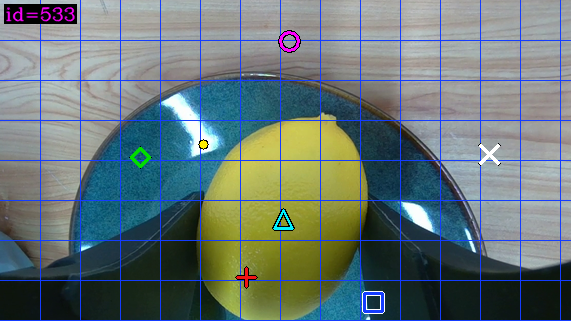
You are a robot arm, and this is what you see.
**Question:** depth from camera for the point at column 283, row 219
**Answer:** 10.8 cm

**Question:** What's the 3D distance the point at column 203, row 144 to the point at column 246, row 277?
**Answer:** 7.8 cm

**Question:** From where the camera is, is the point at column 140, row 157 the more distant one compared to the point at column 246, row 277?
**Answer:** yes

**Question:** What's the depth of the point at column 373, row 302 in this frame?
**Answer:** 12.0 cm

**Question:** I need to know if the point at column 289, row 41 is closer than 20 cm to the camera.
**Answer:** yes

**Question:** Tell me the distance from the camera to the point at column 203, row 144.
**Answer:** 16.5 cm

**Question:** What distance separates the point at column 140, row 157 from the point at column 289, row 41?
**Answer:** 9.6 cm

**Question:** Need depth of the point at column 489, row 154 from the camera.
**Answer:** 15.5 cm

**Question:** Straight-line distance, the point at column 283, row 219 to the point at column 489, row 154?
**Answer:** 10.9 cm

